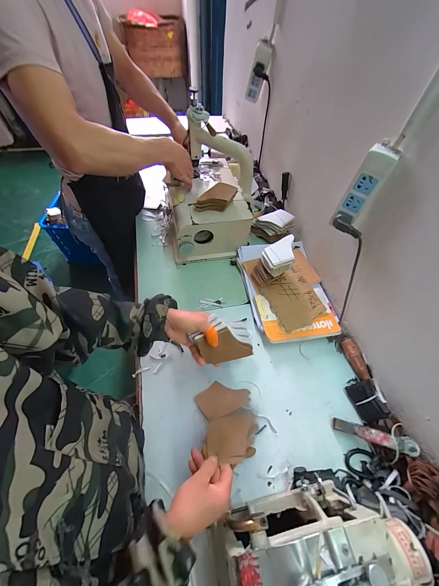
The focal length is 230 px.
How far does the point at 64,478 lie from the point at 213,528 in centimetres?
31.3

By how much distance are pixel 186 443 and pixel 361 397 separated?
15.53 inches

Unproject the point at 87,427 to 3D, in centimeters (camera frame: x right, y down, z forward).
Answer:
(-17.3, 17.5, 30.3)

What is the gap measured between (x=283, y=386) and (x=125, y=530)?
1.254 feet

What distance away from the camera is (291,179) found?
78.1 cm

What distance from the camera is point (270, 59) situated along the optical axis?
0.779 metres

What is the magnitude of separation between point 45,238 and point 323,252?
1939 mm

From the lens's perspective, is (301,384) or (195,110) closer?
(301,384)

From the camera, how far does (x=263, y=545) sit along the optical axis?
0.311 m

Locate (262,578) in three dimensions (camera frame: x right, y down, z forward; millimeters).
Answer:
(54, 356, 290)

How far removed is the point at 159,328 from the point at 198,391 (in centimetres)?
20.9

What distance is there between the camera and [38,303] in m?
0.287

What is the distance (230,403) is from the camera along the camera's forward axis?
52.2 cm

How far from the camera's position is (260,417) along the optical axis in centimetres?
51.2

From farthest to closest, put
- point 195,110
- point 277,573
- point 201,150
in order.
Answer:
point 201,150 > point 195,110 > point 277,573

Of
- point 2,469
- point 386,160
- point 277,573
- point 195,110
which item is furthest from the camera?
point 195,110

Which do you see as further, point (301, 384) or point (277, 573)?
point (301, 384)

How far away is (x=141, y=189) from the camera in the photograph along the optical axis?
2.627 feet

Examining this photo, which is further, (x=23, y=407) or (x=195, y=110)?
(x=195, y=110)

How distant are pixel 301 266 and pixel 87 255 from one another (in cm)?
137.9

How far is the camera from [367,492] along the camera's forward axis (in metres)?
0.440

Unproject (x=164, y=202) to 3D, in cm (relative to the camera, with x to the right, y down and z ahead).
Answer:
(-21.1, -34.7, 89.2)

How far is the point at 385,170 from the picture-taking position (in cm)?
41.6
